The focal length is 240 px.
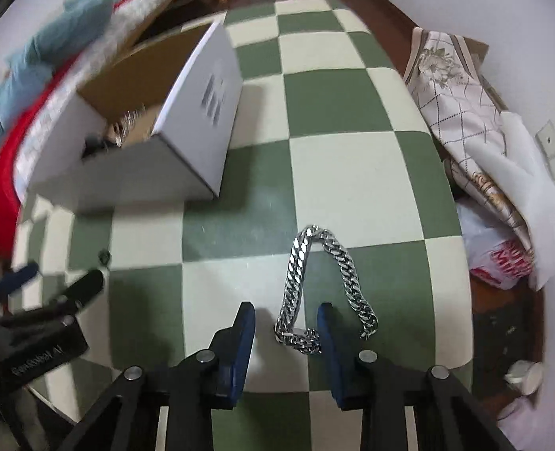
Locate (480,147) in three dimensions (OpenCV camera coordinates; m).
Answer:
(0.416, -0.175, 0.358)

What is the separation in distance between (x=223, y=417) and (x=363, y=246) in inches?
5.36

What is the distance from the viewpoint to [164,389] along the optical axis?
56mm

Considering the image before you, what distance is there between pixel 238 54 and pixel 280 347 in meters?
0.275

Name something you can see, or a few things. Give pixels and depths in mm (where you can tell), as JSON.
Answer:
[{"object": "silver chain bracelet", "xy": [293, 275]}, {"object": "green-and-cream checked table", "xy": [366, 168], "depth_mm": 148}, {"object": "plastic bag", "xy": [501, 251]}]

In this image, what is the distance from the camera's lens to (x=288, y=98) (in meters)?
0.178

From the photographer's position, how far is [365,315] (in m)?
0.120

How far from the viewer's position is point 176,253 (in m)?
0.153

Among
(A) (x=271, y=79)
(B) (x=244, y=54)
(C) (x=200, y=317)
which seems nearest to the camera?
(C) (x=200, y=317)

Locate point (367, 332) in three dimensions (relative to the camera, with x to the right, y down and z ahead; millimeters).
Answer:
(49, 57, 117)

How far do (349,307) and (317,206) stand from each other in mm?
62

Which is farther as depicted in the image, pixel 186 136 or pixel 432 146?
pixel 432 146

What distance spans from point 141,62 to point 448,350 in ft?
1.038

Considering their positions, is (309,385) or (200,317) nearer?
(309,385)

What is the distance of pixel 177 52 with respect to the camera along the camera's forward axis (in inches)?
6.08

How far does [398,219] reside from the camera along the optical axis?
0.134 metres

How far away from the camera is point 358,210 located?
140 mm

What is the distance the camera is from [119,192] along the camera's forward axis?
0.148 m
